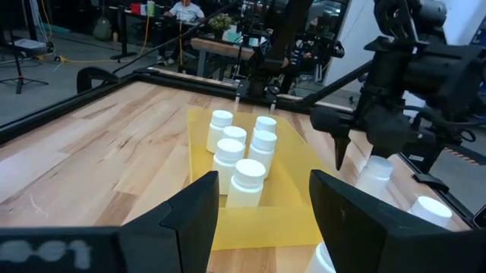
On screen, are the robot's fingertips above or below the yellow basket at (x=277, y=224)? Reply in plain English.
The robot's fingertips appear above the yellow basket at (x=277, y=224) in the picture.
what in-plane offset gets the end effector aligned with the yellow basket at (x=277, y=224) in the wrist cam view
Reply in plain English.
Move 24 mm right and 115 mm down to align with the yellow basket at (x=277, y=224).
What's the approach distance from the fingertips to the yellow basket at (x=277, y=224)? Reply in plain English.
About 114 mm.
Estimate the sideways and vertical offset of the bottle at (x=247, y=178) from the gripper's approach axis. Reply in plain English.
To line the gripper up with the bottle at (x=247, y=178) in its own frame, it should move 8 mm left and 79 mm down.
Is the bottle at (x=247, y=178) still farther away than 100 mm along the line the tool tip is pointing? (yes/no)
Yes.
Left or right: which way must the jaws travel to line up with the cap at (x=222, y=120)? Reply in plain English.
left
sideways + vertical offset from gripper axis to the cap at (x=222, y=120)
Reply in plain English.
To center the cap at (x=222, y=120) on the tool axis, the gripper moves 49 mm left and 55 mm down.
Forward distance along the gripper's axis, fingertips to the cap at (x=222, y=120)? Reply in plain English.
About 302 mm, forward only.
